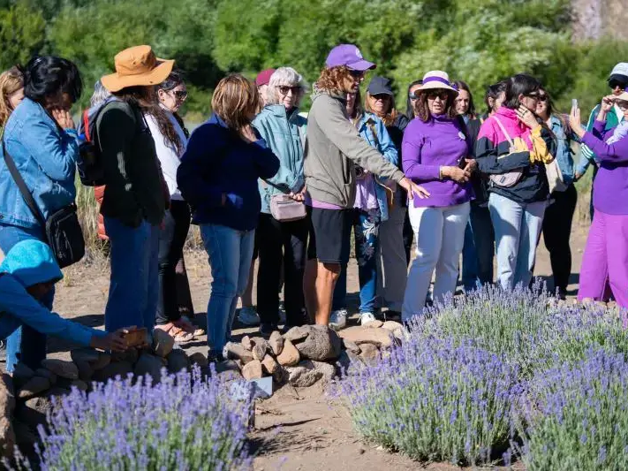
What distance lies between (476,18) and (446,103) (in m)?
24.8

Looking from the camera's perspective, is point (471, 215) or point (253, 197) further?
point (471, 215)

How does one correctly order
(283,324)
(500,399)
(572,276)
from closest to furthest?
(500,399) < (283,324) < (572,276)

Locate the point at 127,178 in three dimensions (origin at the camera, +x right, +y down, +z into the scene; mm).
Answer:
(-1010, -311, 5739)

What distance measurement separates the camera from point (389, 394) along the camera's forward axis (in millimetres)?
5061

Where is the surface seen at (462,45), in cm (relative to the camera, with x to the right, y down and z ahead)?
(431, -552, 3086)

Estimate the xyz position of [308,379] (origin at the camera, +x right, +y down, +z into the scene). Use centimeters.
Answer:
(-3, 86, 633)

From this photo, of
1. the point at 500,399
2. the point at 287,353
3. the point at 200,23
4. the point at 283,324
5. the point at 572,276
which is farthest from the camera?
the point at 200,23

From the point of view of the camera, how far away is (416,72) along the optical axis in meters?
30.3

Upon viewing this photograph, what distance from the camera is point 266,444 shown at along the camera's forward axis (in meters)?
5.08

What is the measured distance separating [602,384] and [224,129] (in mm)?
2707

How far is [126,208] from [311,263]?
1.94m

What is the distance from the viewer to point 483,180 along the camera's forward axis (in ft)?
25.9

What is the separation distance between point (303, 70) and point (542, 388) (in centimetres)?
2784

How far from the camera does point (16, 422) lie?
4830 millimetres

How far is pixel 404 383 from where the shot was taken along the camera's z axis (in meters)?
5.09

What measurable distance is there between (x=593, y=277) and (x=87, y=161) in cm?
397

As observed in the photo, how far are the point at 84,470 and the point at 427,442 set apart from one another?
1667 millimetres

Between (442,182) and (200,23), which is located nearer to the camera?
(442,182)

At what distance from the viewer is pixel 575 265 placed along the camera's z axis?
11.6m

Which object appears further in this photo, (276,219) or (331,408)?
(276,219)

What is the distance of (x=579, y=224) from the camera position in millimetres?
13986

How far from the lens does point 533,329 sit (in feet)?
20.7
